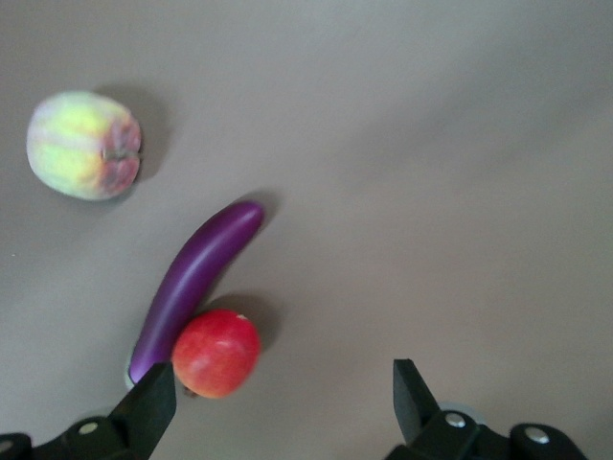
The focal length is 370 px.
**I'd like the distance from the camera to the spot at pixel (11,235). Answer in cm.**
33.0cm

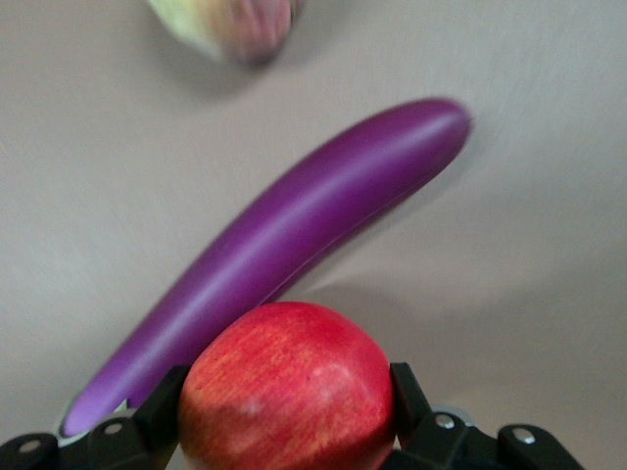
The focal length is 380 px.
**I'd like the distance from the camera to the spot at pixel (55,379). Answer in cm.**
19.5cm

